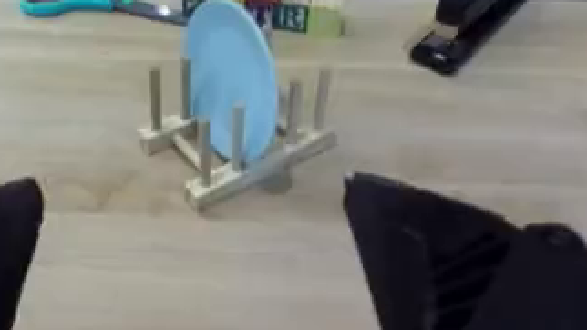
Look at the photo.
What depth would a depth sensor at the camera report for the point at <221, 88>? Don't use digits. four hundred sixty-seven millimetres
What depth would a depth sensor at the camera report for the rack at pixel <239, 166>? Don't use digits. four hundred sixty-nine millimetres
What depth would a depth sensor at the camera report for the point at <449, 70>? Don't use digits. six hundred millimetres
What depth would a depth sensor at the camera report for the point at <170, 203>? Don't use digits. four hundred sixty-two millimetres
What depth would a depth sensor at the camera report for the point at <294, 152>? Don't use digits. four hundred ninety-four millimetres
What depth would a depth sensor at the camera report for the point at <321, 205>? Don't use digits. four hundred seventy-seven millimetres
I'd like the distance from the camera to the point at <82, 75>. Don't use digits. five hundred fifty-seven millimetres
